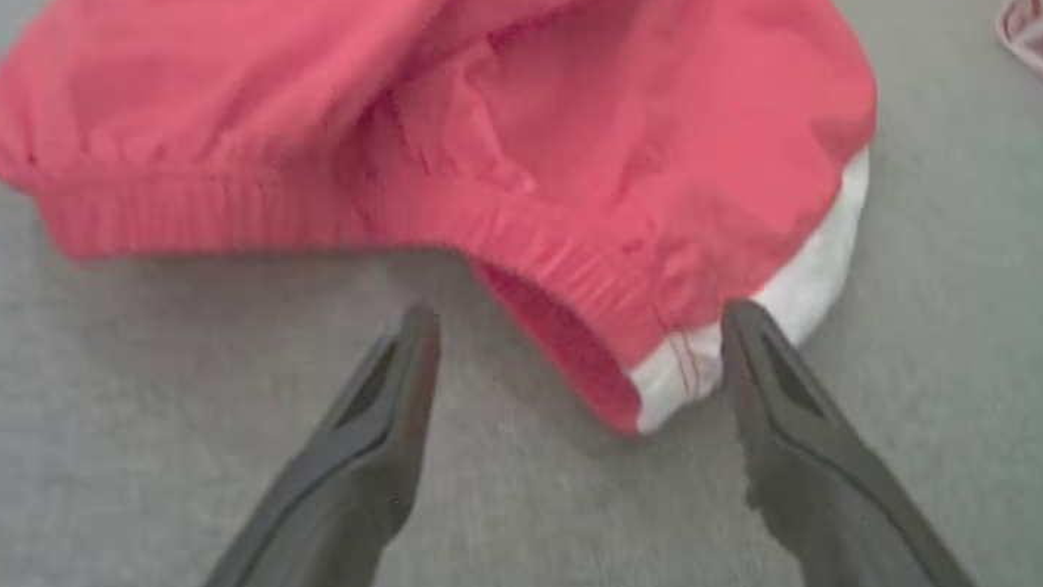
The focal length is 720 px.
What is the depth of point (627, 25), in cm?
24.4
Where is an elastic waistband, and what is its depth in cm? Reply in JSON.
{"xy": [279, 211], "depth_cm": 15.1}
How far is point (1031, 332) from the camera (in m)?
0.234
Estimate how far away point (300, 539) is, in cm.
7.1
